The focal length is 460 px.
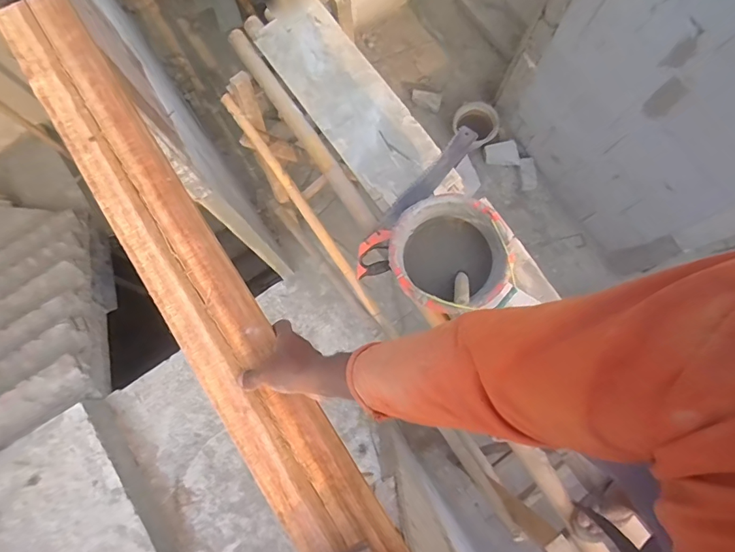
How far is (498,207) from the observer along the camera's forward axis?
2.810 meters

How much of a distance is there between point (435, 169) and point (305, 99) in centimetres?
44.4

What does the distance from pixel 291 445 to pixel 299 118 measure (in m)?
1.035

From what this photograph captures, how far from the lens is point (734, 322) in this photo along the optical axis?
177mm

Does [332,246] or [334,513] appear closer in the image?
[334,513]

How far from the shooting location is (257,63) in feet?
4.549

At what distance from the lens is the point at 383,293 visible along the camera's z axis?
2.499m

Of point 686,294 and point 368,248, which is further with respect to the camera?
point 368,248

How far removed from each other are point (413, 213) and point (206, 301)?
25.18 inches

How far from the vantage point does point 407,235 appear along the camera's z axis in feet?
3.676

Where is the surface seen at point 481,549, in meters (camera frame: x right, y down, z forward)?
(0.604, 1.450, 2.434)

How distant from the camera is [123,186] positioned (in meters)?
0.625

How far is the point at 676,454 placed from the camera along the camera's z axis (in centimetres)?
19.9

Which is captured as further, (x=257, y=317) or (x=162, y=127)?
(x=162, y=127)

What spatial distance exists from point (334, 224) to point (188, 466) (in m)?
1.598

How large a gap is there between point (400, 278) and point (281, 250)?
169.7 centimetres

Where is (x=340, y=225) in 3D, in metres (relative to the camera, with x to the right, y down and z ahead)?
(-0.155, -0.281, 2.557)

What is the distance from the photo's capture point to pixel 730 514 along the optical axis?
7.18 inches

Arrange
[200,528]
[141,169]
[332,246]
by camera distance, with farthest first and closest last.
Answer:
[200,528]
[332,246]
[141,169]

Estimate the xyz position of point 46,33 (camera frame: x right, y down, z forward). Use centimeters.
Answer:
(-47.8, -36.2, 66.9)

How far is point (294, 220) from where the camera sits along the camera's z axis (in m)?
2.181

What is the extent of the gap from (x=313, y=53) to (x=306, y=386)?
3.940 feet

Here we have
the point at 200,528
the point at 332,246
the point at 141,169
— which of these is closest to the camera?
the point at 141,169
